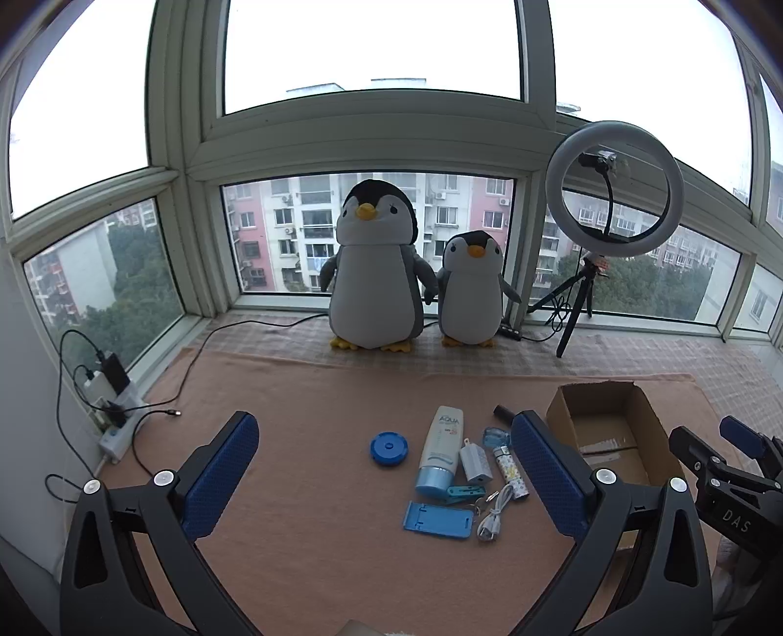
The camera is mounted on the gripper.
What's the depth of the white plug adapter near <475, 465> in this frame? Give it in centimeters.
31.7 centimeters
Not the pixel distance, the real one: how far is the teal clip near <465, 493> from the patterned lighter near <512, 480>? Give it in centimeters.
6.7 centimeters
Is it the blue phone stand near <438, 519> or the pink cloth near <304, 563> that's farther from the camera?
The blue phone stand
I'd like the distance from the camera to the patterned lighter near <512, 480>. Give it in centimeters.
31.4 centimeters
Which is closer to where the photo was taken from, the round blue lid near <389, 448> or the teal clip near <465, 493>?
The teal clip
